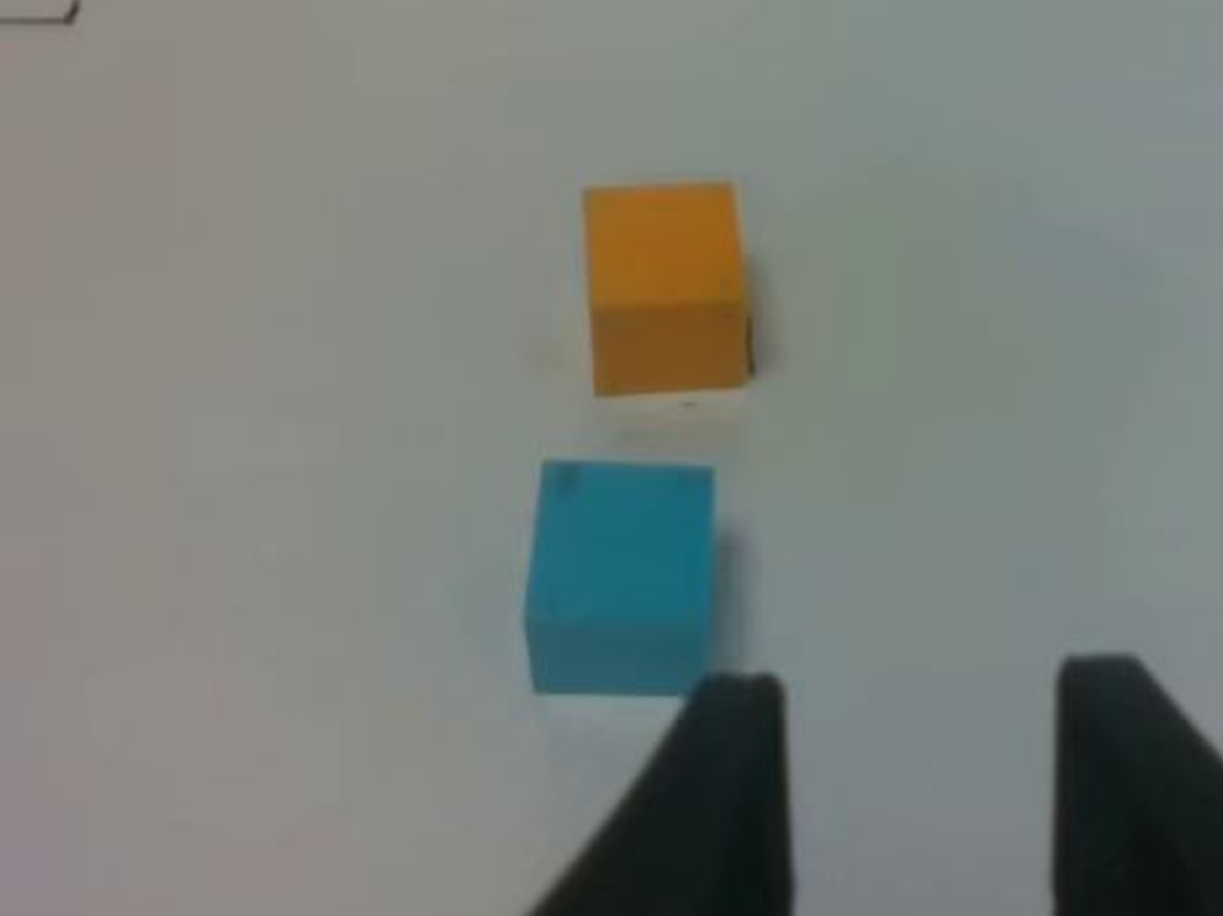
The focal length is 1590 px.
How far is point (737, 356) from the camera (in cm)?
42.4
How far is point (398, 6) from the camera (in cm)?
52.0
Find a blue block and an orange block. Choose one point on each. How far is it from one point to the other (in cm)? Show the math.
Blue block: pixel (620, 562), depth ~ 35.9 cm
Orange block: pixel (668, 274), depth ~ 40.7 cm
Offset across the image ~ 6.7 cm
Depth offset = 40.7 - 35.9 = 4.8 cm
Straight-line distance = sqrt(offset across the image**2 + depth offset**2) = sqrt(6.7**2 + 4.8**2) = 8.2 cm
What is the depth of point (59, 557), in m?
0.387
